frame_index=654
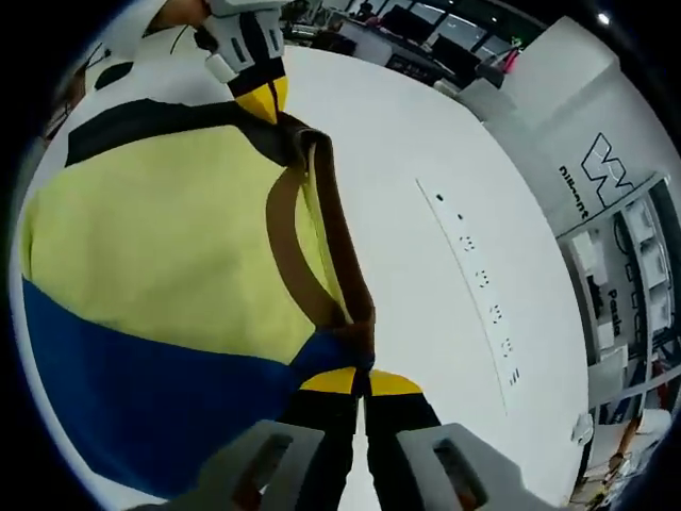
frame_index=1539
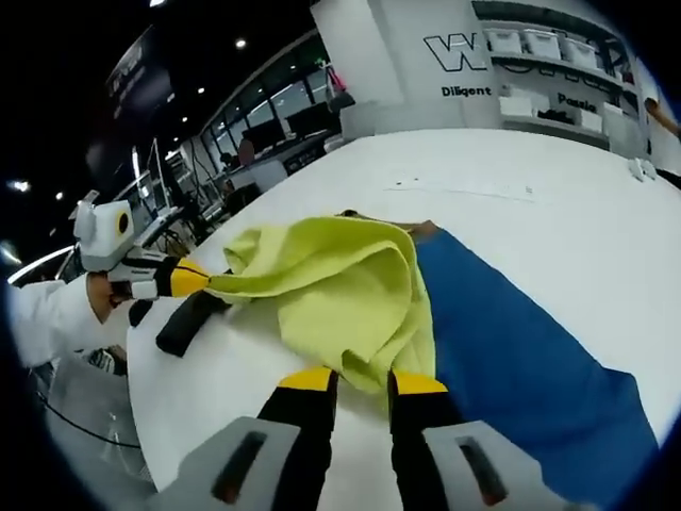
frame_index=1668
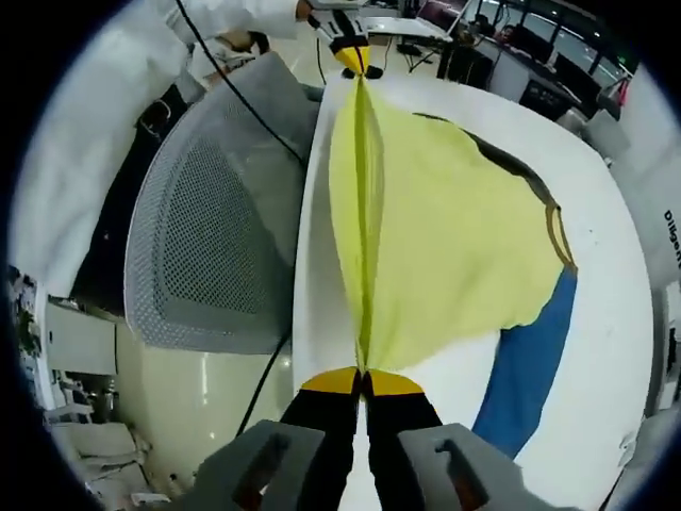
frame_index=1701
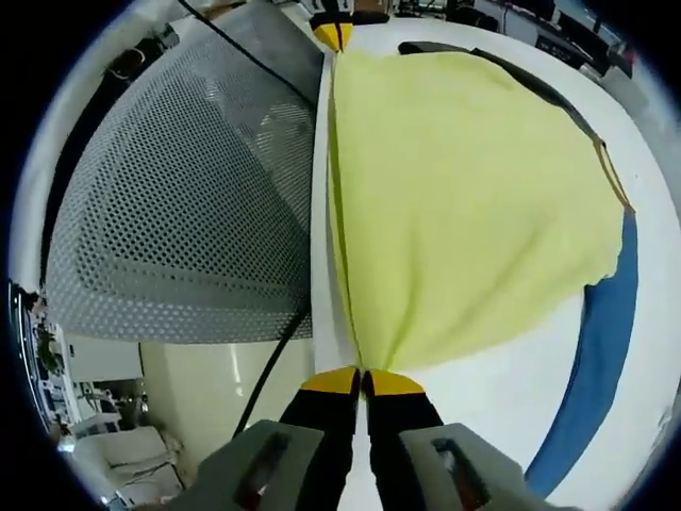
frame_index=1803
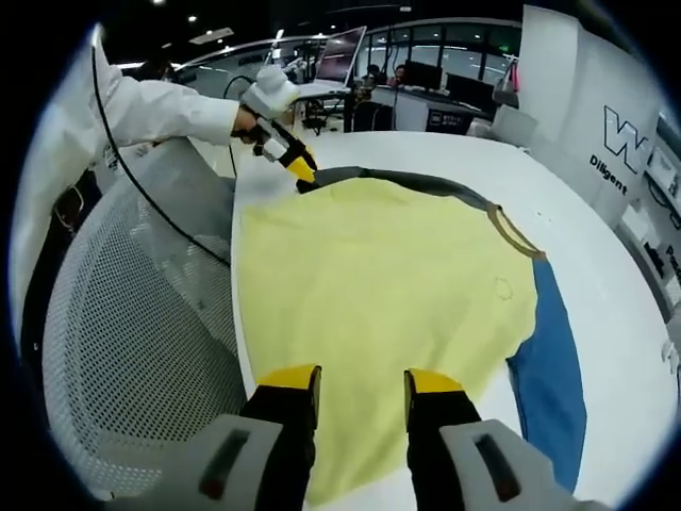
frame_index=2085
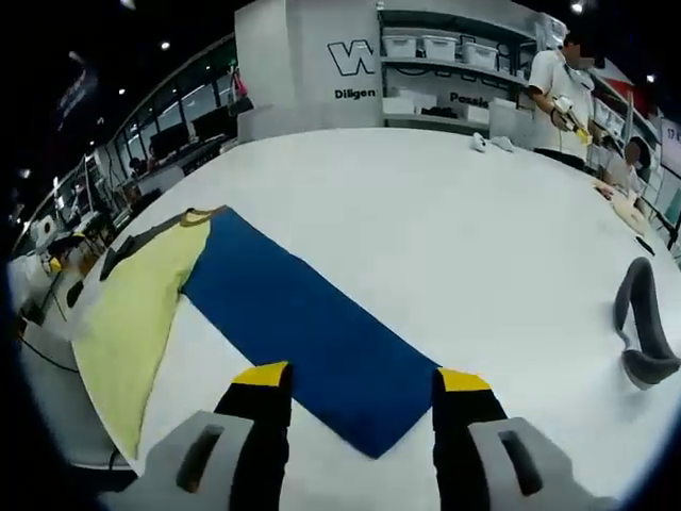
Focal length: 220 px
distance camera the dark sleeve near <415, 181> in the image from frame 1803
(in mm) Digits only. 376
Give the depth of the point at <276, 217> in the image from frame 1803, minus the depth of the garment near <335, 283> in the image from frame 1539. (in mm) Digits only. 155
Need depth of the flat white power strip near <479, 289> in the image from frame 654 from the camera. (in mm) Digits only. 204
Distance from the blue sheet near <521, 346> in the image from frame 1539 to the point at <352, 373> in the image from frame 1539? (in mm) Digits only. 119
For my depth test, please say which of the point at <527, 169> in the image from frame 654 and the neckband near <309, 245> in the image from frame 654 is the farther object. point at <527, 169> in the image from frame 654
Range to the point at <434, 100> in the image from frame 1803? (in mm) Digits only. 1632
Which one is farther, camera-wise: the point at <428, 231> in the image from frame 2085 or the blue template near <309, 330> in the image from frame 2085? point at <428, 231> in the image from frame 2085
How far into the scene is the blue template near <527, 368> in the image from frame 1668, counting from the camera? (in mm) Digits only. 203
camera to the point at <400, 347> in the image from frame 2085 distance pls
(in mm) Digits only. 169
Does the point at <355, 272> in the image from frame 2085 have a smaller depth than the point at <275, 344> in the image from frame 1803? No
